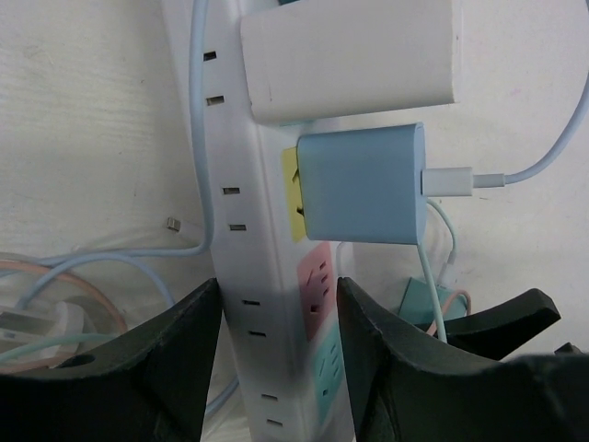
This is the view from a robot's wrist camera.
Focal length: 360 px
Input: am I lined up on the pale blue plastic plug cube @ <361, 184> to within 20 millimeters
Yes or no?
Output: no
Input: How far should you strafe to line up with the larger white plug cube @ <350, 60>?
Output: 2.1 centimeters right
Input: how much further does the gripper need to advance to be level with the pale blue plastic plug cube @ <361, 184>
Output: 0.9 centimeters
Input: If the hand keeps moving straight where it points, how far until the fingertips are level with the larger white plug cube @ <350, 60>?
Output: 1.1 centimeters
